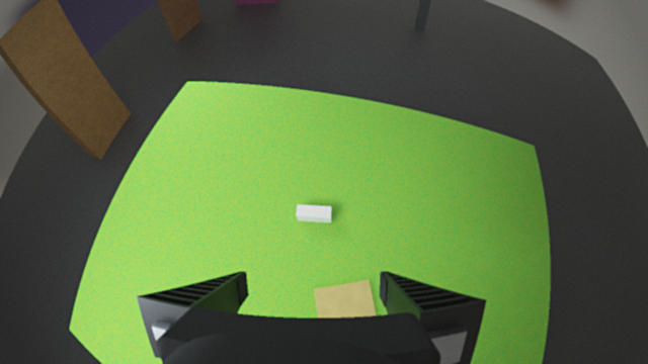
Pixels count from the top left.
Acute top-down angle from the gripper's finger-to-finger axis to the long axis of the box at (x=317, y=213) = 5°
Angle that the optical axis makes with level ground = 62°
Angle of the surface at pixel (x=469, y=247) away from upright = 90°
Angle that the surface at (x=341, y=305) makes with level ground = 0°
